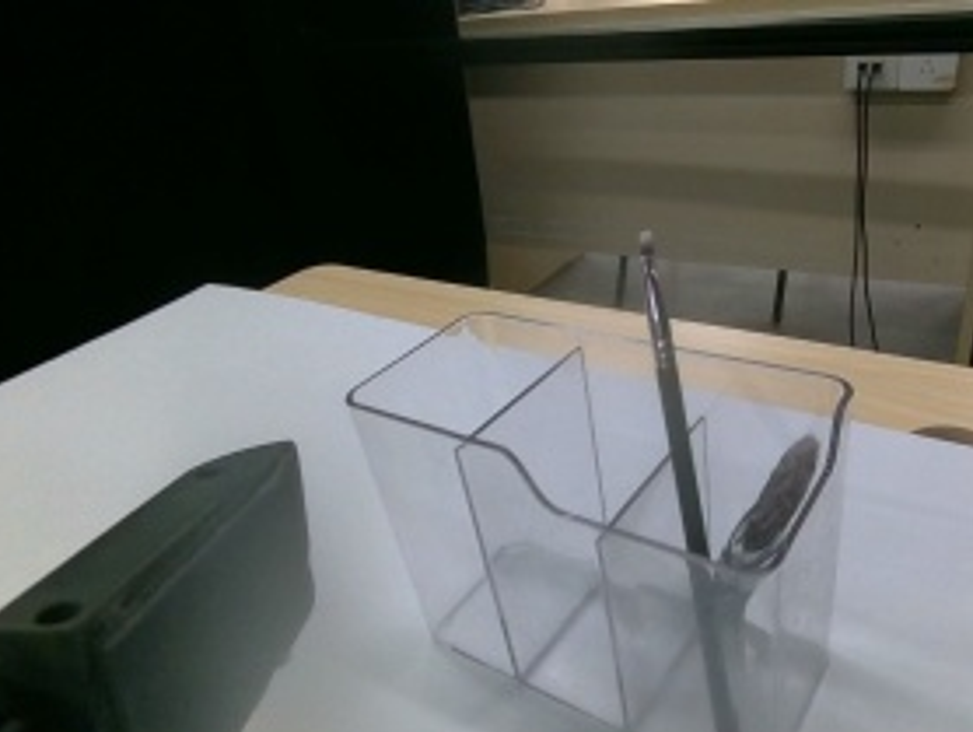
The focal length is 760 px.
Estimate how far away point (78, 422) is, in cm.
42.8
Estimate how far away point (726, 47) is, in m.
0.972
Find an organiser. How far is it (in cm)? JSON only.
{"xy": [673, 639], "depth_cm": 18.6}
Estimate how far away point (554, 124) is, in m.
1.572
